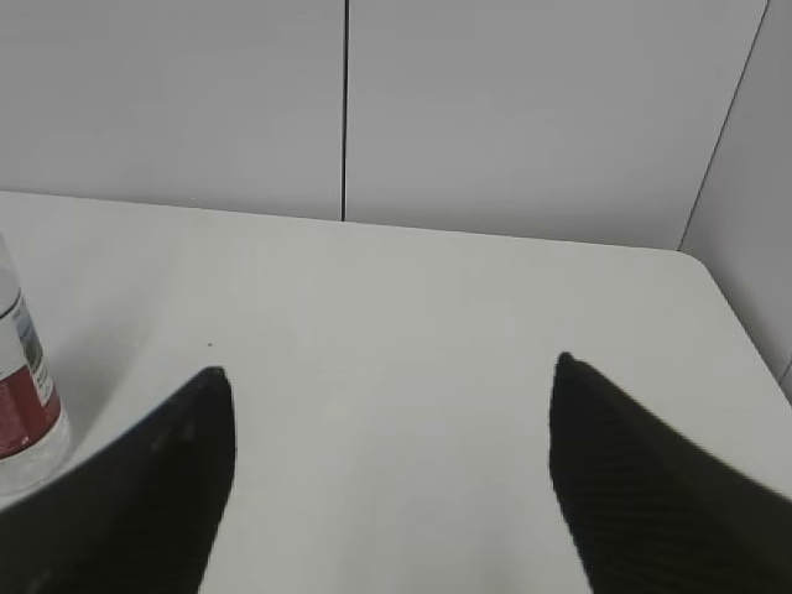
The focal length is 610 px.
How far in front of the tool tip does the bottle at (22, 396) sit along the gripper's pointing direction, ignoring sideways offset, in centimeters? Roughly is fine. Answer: 18cm or so.
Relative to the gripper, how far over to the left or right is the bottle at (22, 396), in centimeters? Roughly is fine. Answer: 20cm to the left or so.
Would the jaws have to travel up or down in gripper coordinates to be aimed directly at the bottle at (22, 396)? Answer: Move down.
